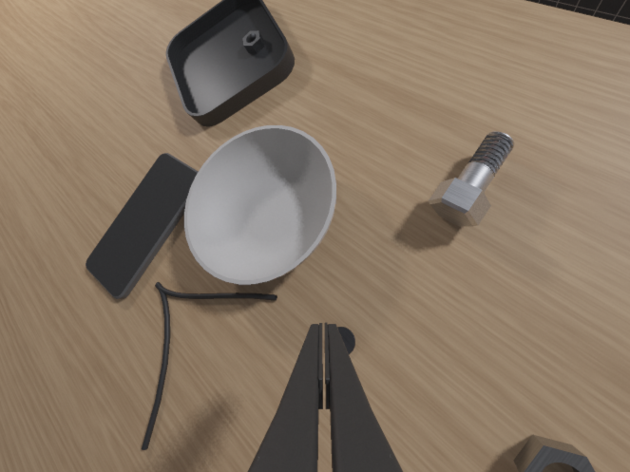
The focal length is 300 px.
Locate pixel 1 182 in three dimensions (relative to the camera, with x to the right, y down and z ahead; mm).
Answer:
(-428, -73, 424)

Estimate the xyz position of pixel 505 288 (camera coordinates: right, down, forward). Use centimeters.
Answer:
(12.5, 3.4, 19.1)

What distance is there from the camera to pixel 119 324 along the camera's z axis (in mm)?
288

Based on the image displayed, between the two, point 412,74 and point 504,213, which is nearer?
point 504,213

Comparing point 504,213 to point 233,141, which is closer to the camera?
point 504,213

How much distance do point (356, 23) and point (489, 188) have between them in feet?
0.694

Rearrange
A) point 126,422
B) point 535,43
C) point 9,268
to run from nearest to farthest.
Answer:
point 535,43 < point 126,422 < point 9,268

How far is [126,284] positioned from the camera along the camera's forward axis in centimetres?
28.8

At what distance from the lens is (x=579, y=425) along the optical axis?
16.1 centimetres

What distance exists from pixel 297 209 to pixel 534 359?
0.632ft

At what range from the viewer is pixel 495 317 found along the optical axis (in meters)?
0.188

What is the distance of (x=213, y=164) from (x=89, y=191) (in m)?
0.197

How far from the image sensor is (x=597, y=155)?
0.634ft

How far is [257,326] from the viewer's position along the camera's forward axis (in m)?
0.241

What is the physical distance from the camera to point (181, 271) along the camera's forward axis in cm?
28.1

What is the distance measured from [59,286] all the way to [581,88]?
506 mm

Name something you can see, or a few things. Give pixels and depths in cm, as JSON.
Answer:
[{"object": "nut", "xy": [556, 452], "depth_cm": 14.9}, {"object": "phone", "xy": [142, 226], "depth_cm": 30.2}, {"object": "tray", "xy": [224, 60], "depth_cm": 33.8}, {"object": "bolt", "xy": [467, 192], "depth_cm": 18.5}, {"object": "bowl", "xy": [260, 204], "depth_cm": 26.7}]

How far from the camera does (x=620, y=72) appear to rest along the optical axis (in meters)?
0.202
